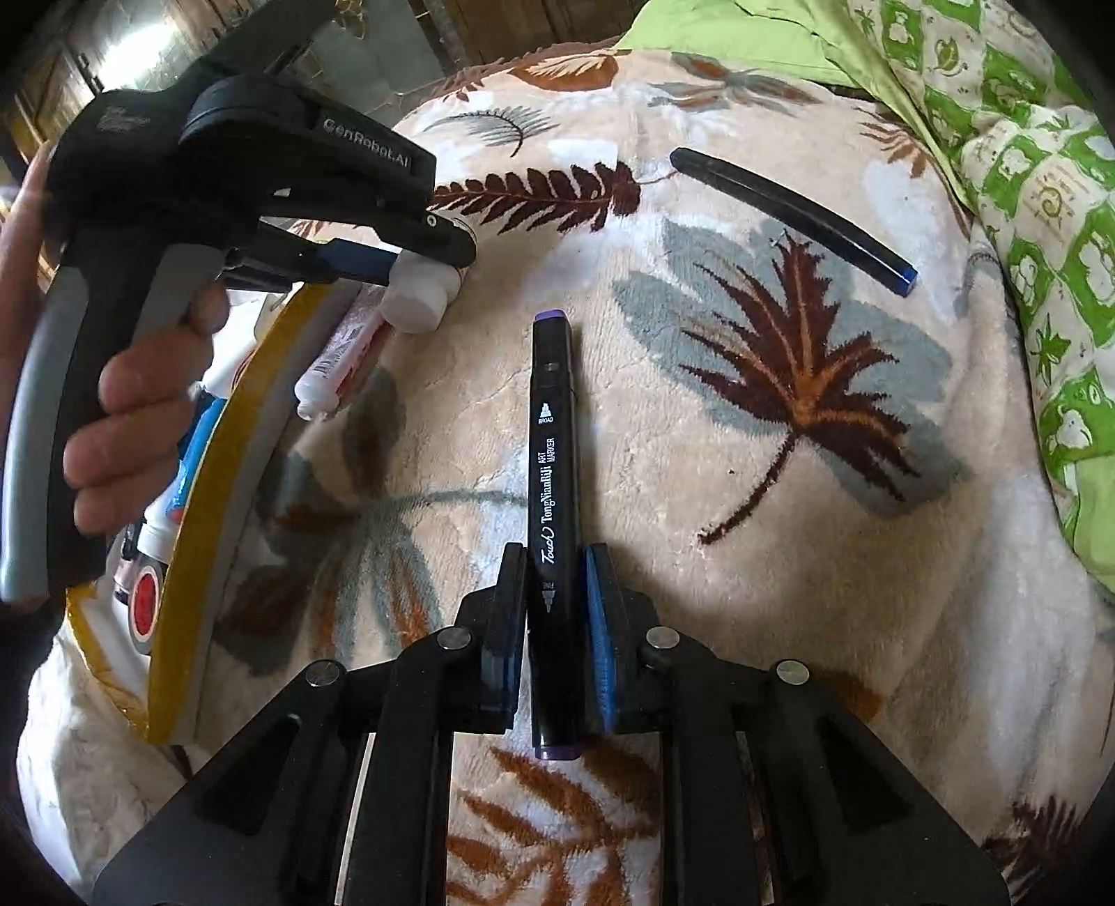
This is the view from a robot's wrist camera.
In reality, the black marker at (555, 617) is 1.4 centimetres wide.
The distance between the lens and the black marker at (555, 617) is 10.8 centimetres.
